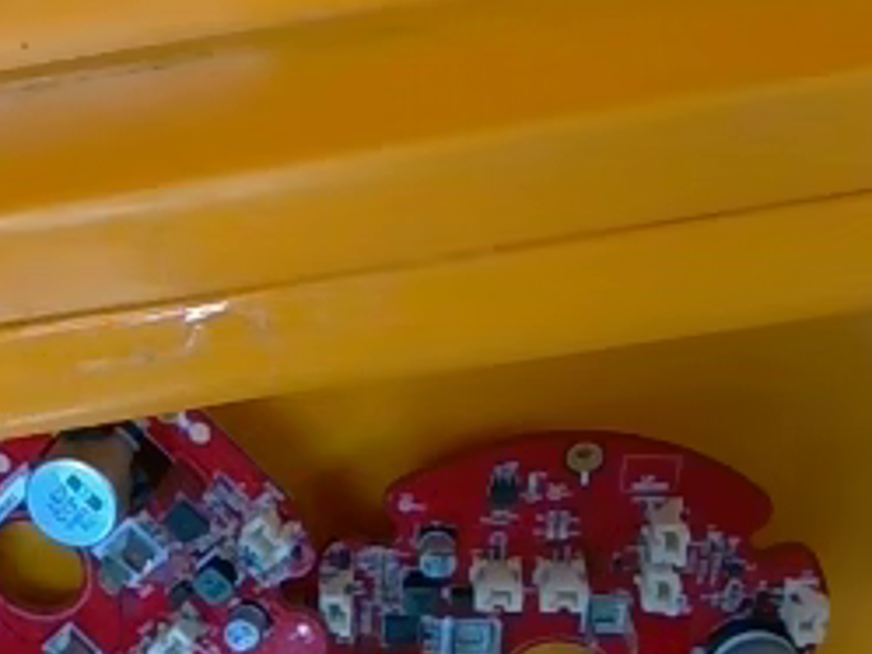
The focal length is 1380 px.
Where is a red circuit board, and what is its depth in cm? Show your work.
Location: (467, 564)
Edges: (327, 624), (824, 624)
Size in pixels = 824 - 327 = 497 px
Actual size: about 8.7 cm
Depth = focal length * actual size / size in pixels = 1380 * 8.7 / 497 = 24.2 cm
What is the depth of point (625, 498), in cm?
23.8
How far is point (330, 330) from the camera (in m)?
0.171
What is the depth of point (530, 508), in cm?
23.9
